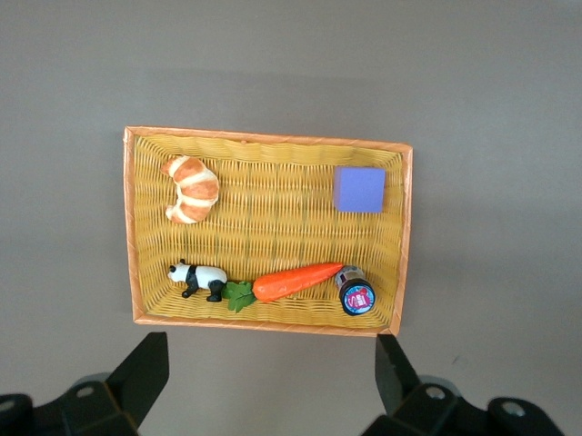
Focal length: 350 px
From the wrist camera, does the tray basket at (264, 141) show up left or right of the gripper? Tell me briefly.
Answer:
Left for the tray basket.
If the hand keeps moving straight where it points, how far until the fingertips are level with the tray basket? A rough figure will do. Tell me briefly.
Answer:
33 centimeters forward.
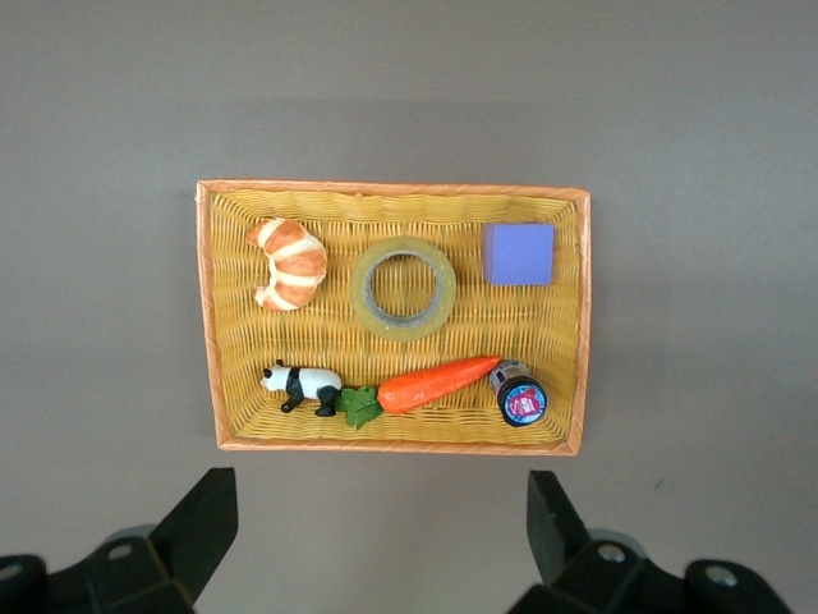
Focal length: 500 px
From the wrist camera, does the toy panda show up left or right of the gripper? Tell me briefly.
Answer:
Left for the toy panda.
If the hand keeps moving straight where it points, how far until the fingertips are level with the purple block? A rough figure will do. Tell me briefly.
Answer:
35 centimeters forward.
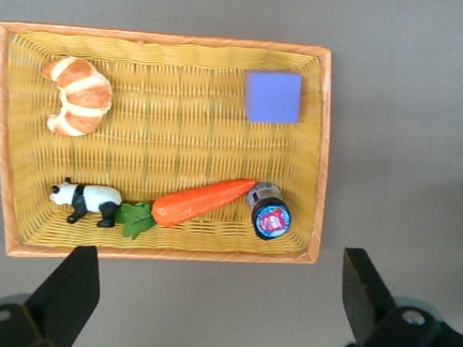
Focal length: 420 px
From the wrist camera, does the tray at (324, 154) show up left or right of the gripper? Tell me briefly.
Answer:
Right for the tray.
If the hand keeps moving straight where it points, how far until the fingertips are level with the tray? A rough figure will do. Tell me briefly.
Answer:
36 centimeters forward.
